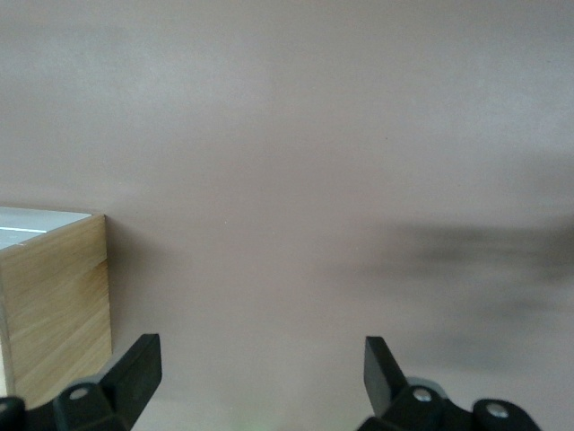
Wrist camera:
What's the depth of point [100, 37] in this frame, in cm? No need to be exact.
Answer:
Approximately 48 cm.
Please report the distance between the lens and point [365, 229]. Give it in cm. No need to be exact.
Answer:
Point [365, 229] sits about 53 cm away.
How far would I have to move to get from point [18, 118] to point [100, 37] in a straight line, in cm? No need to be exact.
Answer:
roughly 18 cm
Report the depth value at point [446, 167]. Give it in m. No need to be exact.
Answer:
Close to 0.50 m.
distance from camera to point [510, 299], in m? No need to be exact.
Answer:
Its depth is about 0.54 m.
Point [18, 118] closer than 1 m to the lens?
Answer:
yes
